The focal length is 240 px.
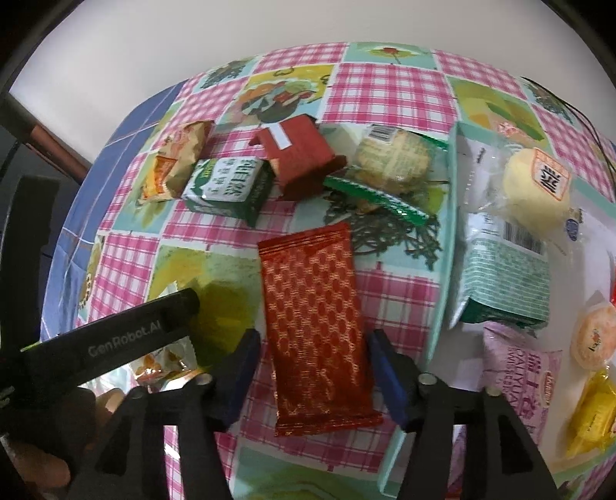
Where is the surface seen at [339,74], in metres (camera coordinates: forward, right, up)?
(0.195, 0.030, 0.219)

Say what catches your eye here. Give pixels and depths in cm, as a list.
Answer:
- round cookie (392,157): 13.2 cm
- mint tray (442,288): 10.3 cm
- red patterned packet (316,327): 12.4 cm
- dark red packet (296,162): 14.3 cm

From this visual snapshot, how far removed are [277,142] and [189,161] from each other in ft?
0.32

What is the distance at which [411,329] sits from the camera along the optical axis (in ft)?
0.40

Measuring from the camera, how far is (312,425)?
0.334ft

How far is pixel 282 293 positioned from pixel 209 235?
0.274 feet

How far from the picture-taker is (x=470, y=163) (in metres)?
0.14

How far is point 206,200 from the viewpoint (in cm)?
15.2

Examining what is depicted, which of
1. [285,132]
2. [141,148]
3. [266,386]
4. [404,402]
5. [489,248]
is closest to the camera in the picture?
[404,402]

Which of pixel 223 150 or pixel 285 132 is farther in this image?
pixel 223 150

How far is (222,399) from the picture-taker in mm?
67

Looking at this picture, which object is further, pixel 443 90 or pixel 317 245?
pixel 443 90

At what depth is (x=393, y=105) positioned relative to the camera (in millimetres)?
167

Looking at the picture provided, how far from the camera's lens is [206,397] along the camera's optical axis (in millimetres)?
66

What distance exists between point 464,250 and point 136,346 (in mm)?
163

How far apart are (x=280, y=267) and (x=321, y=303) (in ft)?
0.11

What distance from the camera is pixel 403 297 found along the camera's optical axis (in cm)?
12.9

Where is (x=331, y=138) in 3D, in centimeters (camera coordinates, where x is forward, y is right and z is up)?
(17.2, 1.5, 10.9)
